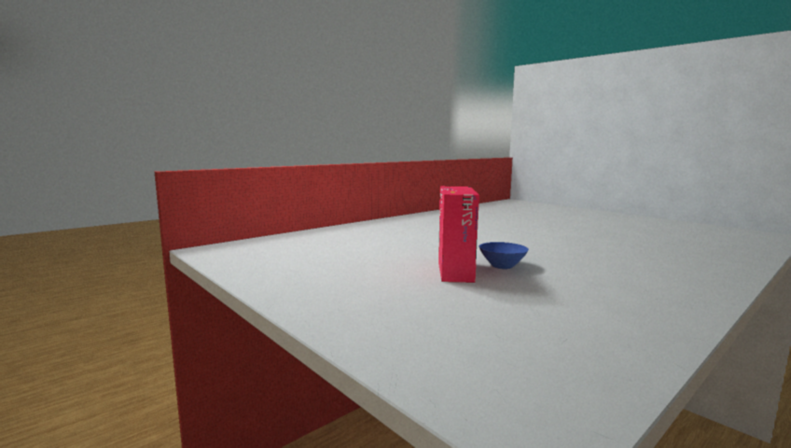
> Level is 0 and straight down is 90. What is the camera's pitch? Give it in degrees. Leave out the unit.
11
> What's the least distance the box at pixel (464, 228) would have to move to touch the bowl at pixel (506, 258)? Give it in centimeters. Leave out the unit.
1.9
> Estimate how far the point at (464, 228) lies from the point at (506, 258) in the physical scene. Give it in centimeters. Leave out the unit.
13.0
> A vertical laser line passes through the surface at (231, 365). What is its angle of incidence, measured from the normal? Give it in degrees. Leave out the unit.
90
